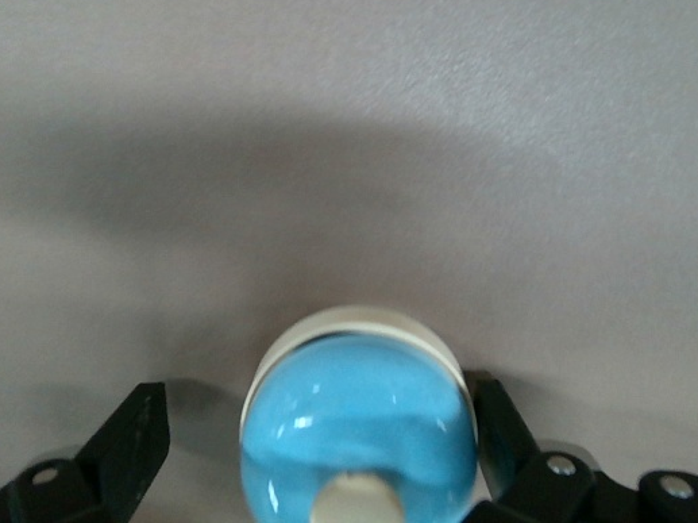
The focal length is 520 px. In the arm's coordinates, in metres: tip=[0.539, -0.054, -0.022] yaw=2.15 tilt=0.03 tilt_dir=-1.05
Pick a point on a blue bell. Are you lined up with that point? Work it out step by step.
Blue bell: at (357, 431)
Where the gripper would land: (319, 391)
Gap right in the image ≈ 0.012 m
Gap up in the image ≈ 0.011 m, after correcting for the viewing angle (in raw pixels, the point is below the landing spot)
Image right, in the arm's axes = (cos(yaw), sin(yaw)) = (cos(2.15), sin(2.15)) = (-0.547, 0.837)
Image up, in the arm's axes = (-sin(yaw), cos(yaw)) = (-0.837, -0.547)
Move = gap right × image right + gap up × image up = 0.012 × (-0.547, 0.837) + 0.011 × (-0.837, -0.547) = (-0.016, 0.004) m
Goal = tip + move = (0.539, -0.054) + (-0.016, 0.004) = (0.523, -0.050) m
Length of the move = √((-0.016)² + 0.004²) = 0.016 m
Lined up (within 0.02 m)? 0.016 < 0.02, so yes
